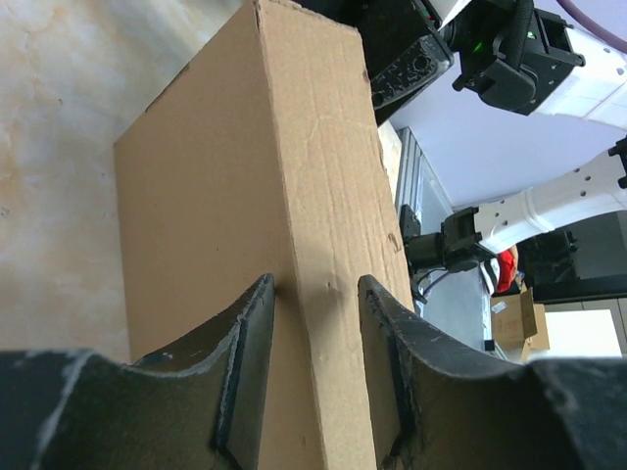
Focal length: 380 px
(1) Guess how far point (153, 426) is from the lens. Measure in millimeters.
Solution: From where the picture was taken, point (153, 426) is about 50 millimeters away.
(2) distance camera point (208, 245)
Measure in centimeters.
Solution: Point (208, 245) lies at roughly 18.3 centimeters from the camera.
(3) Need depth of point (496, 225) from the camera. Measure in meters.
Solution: Point (496, 225) appears at a camera distance of 0.556 meters.
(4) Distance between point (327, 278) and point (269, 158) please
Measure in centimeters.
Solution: The 3D distance between point (327, 278) and point (269, 158) comes to 5.2 centimeters.
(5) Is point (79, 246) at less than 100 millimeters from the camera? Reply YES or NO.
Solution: NO
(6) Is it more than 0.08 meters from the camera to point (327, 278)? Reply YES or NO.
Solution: YES
